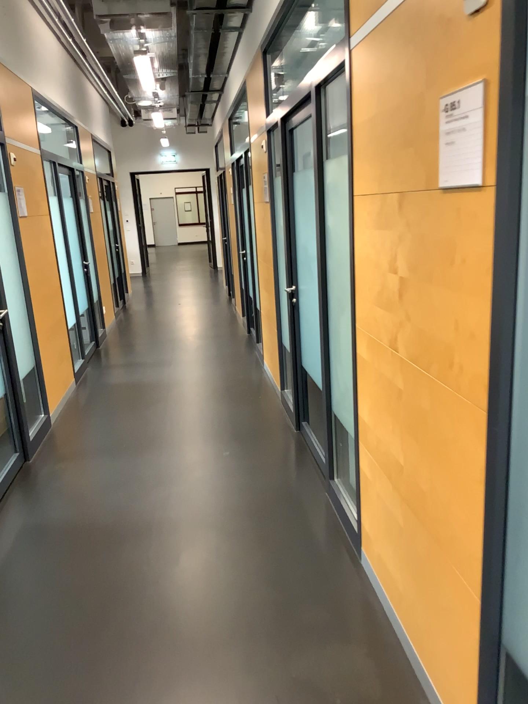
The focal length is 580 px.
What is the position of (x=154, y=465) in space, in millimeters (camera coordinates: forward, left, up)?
(3650, 681, -755)

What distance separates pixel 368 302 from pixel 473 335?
78 centimetres

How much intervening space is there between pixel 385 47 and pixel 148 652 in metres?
2.19

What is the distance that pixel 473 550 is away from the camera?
4.78 feet

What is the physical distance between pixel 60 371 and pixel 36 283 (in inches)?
34.5

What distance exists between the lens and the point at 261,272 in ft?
15.5

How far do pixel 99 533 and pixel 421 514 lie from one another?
70.2 inches

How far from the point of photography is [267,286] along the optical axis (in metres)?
4.69

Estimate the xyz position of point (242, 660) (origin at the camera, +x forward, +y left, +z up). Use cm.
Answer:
(207, 7, -112)

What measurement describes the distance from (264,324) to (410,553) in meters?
3.20

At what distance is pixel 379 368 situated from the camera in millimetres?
2051

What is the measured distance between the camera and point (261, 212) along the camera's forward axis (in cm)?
448

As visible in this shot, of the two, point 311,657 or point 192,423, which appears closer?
point 311,657

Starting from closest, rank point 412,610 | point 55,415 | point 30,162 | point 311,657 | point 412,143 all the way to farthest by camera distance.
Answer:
point 412,143, point 412,610, point 311,657, point 30,162, point 55,415

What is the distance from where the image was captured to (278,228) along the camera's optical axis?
14.3 feet

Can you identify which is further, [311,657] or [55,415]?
[55,415]

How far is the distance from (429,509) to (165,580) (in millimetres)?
1335

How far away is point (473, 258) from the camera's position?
4.30 feet

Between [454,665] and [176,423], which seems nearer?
[454,665]

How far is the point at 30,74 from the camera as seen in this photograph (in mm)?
4992

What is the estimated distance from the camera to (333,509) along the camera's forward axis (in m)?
2.97

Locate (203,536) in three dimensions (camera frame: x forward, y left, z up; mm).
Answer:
(2836, 289, -934)

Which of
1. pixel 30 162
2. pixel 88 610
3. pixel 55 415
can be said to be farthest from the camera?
pixel 55 415
